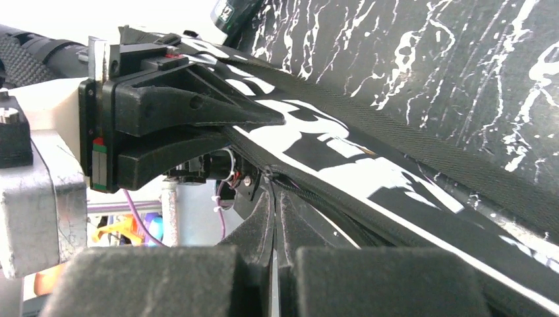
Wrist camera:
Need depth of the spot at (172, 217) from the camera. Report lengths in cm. approx. 81.7 centimeters
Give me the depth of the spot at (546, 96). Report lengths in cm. approx. 22.8 centimeters
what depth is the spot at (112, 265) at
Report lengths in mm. approx. 32 millimeters
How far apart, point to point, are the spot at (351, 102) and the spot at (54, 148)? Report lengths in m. approx. 0.331 meters
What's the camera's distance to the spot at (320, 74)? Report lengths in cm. approx. 41.9 centimeters
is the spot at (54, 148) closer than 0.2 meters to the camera yes
